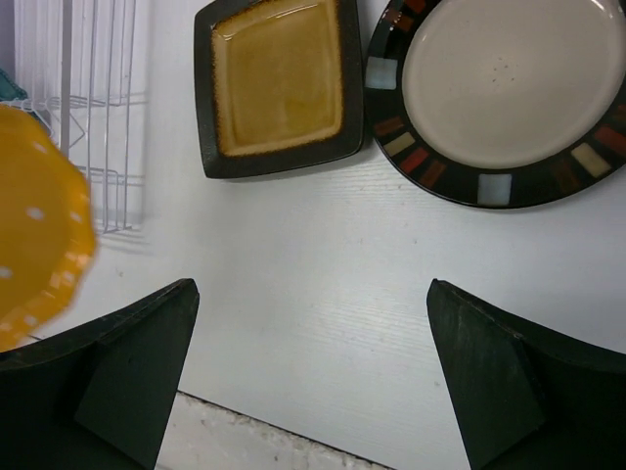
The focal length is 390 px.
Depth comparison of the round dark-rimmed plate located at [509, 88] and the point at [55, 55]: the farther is the point at [55, 55].
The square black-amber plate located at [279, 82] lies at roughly 40.3 centimeters from the camera.
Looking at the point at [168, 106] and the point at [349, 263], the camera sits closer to the point at [349, 263].
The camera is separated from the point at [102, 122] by 55.0 centimeters.
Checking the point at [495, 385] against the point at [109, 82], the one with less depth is the point at [495, 385].
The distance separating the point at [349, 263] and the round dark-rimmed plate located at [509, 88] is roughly 20.3 centimeters.
